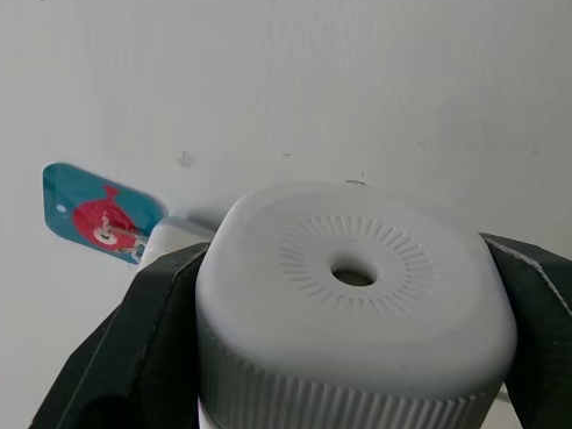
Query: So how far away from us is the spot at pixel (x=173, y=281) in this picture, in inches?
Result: About 2.9 inches
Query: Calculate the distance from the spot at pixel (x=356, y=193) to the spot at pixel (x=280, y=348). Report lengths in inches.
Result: About 1.8 inches
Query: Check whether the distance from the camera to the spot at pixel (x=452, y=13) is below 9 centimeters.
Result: No
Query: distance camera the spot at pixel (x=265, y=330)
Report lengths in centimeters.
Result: About 6.8 centimeters
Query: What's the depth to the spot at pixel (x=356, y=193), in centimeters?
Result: About 10.1 centimeters
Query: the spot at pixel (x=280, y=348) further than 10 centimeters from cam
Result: No
